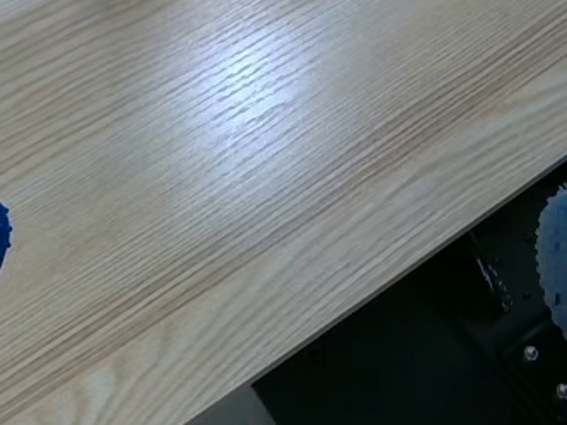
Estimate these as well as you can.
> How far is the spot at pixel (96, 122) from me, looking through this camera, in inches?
11.3 in, roughly.
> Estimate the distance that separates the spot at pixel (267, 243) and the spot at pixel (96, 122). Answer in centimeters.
I get 9.2 cm.
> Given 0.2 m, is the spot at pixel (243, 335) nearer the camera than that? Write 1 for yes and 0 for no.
0
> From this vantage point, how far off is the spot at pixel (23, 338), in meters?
About 0.251 m from the camera.
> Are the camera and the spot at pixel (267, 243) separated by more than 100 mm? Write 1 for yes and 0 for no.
1
